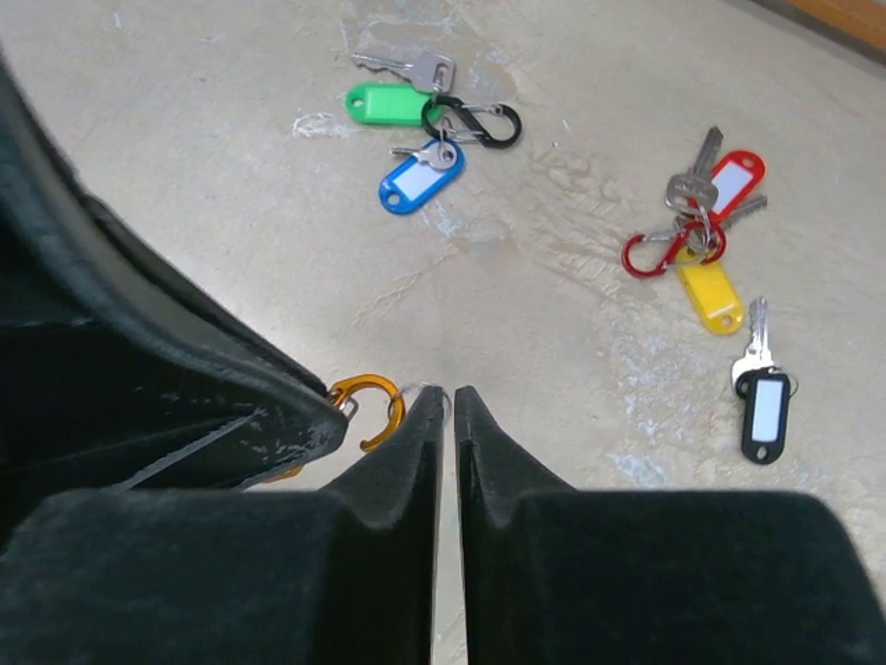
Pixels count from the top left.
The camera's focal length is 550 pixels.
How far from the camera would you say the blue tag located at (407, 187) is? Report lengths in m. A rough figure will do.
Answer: The depth is 0.27 metres.
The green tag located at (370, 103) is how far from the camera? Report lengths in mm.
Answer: The depth is 273 millimetres.
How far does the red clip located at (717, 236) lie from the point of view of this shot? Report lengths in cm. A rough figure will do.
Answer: It's about 27 centimetres away.
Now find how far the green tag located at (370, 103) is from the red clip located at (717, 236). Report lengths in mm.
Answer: ~186 millimetres
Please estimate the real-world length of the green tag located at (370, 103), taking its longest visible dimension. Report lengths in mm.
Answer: My estimate is 39 millimetres.
